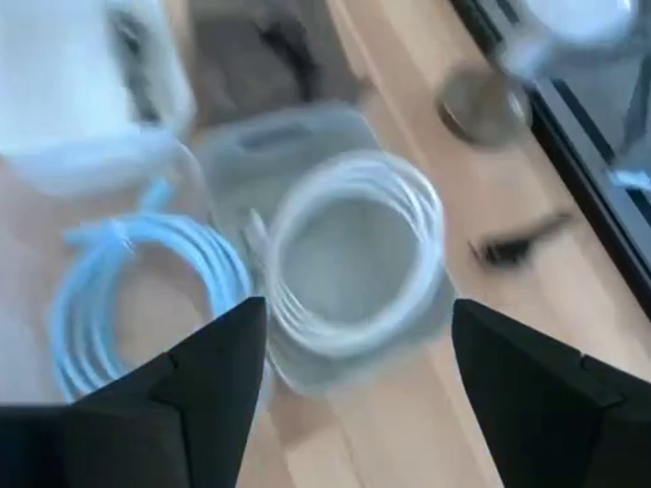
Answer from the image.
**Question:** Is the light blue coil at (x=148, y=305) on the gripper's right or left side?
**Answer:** left

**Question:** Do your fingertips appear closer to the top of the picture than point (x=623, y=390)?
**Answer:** yes

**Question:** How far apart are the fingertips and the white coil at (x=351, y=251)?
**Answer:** approx. 0.282 metres

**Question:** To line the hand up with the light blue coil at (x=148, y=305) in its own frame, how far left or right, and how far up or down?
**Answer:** left by 0.145 metres, down by 0.109 metres

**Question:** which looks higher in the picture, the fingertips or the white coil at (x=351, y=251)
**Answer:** the white coil at (x=351, y=251)

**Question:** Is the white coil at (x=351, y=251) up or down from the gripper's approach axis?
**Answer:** down

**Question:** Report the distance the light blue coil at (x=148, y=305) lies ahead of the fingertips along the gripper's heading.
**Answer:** approx. 0.205 metres

